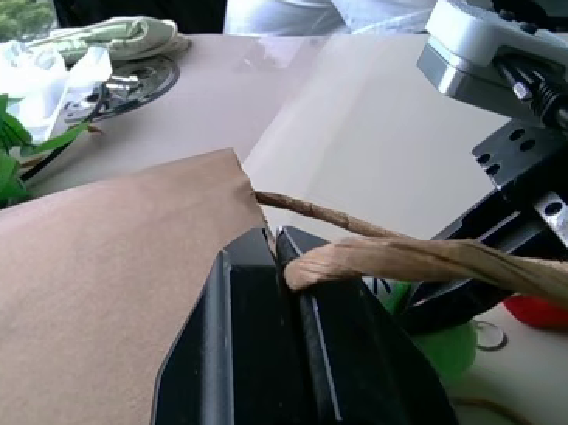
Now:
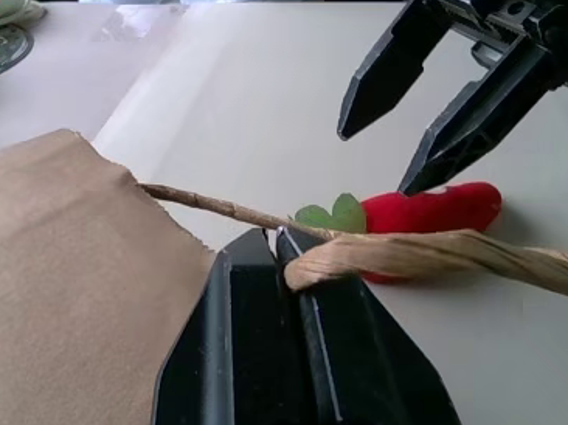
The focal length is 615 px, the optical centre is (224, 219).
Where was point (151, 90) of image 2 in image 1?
[295, 121]
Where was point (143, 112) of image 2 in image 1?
[289, 142]
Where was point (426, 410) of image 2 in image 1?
on the gripper
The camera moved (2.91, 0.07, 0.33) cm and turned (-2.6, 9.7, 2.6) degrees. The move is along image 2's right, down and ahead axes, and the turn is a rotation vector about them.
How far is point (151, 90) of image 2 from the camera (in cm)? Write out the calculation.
Same point in image 1: (295, 121)
Lens distortion: small
With the camera's turn undone = (295, 121) rotated by (2.6, -9.7, -2.6) degrees = (186, 92)
Shift in x = 186 - 151 = 35 px
Pixels from centre = 186 - 224 = -38 px
Depth = (focal length * move right - pixels from centre * move ahead) / shift = (615 * 2.91 - (-38) * 0.33) / 35 = (1789.65 - (-12.54)) / 35 = 1802.19 / 35 = 51.5 cm
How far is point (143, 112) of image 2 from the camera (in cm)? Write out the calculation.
Same point in image 1: (289, 142)
Lens distortion: small
With the camera's turn undone = (289, 142) rotated by (2.6, -9.7, -2.6) degrees = (180, 113)
Shift in x = 180 - 143 = 37 px
Pixels from centre = 180 - 224 = -44 px
Depth = (focal length * move right - pixels from centre * move ahead) / shift = (615 * 2.91 - (-44) * 0.33) / 37 = (1789.65 - (-14.52)) / 37 = 1804.17 / 37 = 48.8 cm
